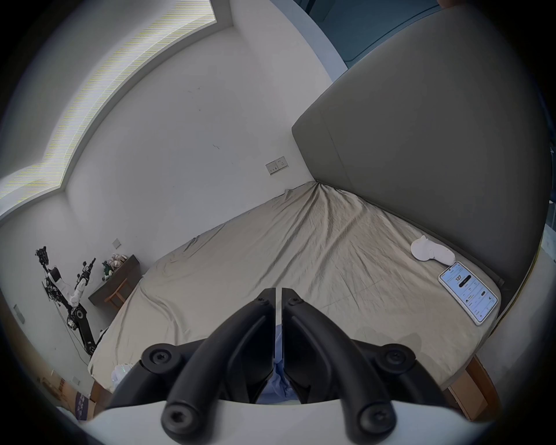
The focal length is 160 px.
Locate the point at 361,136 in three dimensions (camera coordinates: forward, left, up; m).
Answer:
(0.447, -0.273, 0.283)

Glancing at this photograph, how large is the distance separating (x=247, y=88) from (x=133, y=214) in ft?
5.766

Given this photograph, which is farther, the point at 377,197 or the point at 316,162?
the point at 316,162

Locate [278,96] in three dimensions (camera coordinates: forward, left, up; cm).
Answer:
(117.0, -0.7, 111.3)

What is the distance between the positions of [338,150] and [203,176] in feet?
3.872

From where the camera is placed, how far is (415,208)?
36.4 cm

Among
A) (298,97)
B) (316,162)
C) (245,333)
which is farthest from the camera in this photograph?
(298,97)

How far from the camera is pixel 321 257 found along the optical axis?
51.7 cm

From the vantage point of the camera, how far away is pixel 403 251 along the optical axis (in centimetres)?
36.1

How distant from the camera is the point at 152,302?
72.3 centimetres

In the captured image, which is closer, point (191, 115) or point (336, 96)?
point (336, 96)

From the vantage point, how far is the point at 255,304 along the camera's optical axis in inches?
3.28

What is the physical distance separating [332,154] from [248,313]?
0.820 meters

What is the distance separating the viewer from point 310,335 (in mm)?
61

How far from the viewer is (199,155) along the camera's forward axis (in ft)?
4.224

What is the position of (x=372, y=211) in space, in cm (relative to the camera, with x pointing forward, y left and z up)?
(59.5, -38.3, 4.8)

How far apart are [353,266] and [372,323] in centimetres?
18.1

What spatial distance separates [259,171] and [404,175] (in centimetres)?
121.8

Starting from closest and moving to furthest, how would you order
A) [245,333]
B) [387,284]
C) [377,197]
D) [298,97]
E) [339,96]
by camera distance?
[245,333], [387,284], [339,96], [377,197], [298,97]

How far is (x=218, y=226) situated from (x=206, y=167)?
0.568 meters

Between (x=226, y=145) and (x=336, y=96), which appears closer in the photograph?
(x=336, y=96)

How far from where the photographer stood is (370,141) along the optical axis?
0.419 meters

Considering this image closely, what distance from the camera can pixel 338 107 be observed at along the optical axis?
0.460 m
